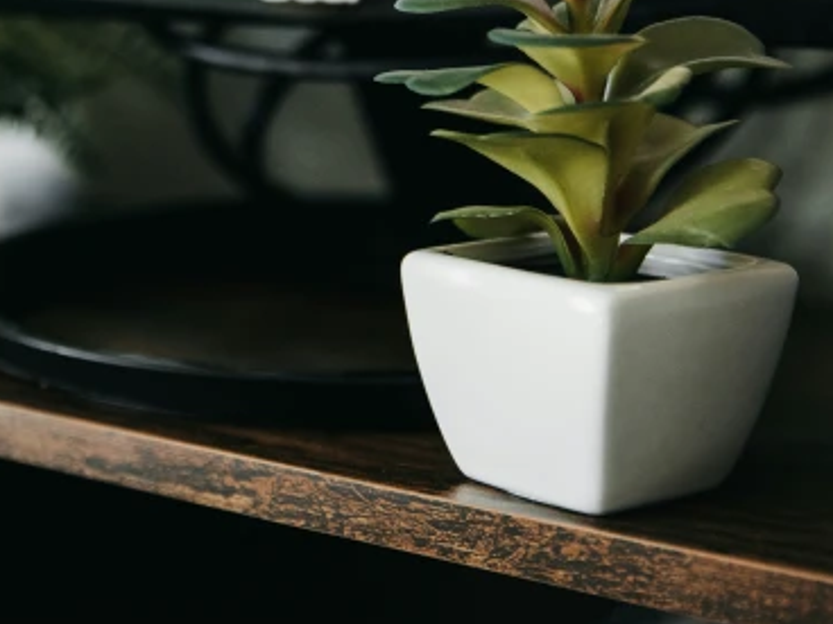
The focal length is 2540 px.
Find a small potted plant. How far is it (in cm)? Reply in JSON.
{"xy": [576, 272], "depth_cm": 54.4}
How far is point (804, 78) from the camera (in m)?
0.716
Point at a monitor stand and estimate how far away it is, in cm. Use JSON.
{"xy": [232, 295], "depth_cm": 69.3}
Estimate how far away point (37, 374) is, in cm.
60.9
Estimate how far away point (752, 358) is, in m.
0.533
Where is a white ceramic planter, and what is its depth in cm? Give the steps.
Pixel: (596, 369)
Endpoints: (419, 360), (773, 374)
Apparent span = sqrt((773 - 419)^2 + (374 - 360)^2) = 354 px
True span ≈ 7.3 cm
Distance from the camera = focal length * true span / apparent span = 2540 * 7.3 / 354 = 52.4 cm
